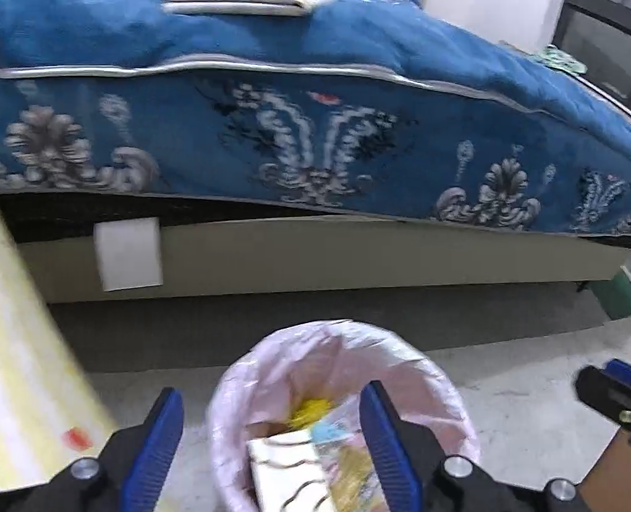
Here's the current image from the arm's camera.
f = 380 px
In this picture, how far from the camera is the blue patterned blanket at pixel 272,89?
The range from the camera to the blue patterned blanket at pixel 272,89 is 35.4cm.
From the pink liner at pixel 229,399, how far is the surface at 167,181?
Between the pink liner at pixel 229,399 and the surface at 167,181, the distance is 24.7cm.
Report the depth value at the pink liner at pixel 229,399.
Measured from the camera, the pink liner at pixel 229,399 is 32.4cm away.
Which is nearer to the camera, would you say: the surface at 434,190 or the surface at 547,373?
For the surface at 434,190 versus the surface at 547,373, closer to the camera is the surface at 434,190.
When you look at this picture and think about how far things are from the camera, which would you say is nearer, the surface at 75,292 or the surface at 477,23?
Between the surface at 75,292 and the surface at 477,23, the lens is nearest to the surface at 75,292.
